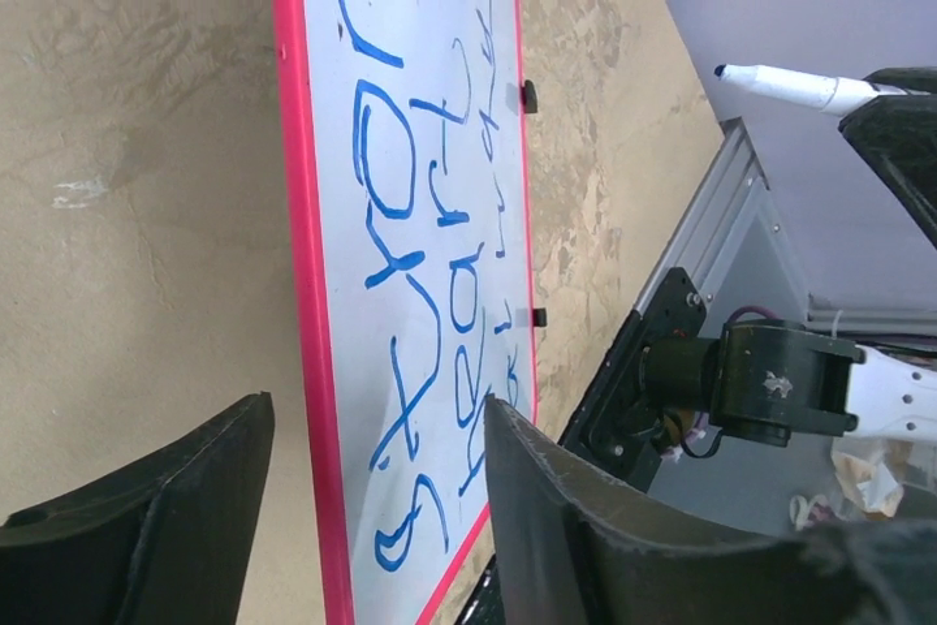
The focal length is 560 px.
> Determine whether the marker or the whiteboard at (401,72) is closer to the gripper's fingertip.
[a] the whiteboard
[b] the marker
a
